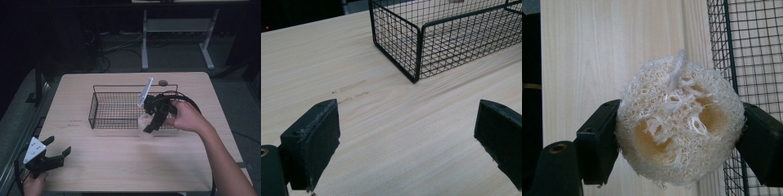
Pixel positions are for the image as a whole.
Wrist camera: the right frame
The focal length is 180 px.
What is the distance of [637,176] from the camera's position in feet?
0.782

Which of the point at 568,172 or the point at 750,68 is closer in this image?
the point at 568,172

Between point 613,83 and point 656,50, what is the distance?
0.250 feet

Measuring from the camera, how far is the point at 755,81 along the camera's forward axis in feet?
0.760

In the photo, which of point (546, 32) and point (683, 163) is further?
point (546, 32)

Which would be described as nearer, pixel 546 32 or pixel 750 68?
pixel 750 68

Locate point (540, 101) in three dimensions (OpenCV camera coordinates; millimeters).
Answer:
(-230, 8, 372)

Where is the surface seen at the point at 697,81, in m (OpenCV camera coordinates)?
(0.017, -0.006, 0.066)

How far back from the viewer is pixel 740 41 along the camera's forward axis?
0.238 meters

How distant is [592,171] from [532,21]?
1.468 feet

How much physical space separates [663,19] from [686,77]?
21.3 cm

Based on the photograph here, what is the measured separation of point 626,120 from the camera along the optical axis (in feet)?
0.233

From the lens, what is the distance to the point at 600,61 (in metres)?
0.257

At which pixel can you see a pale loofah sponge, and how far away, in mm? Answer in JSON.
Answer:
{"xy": [678, 123], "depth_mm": 69}

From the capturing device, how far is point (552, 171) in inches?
2.09

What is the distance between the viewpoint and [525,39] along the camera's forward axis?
0.379 meters

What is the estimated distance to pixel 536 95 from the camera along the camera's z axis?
372 millimetres

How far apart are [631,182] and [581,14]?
25.1cm
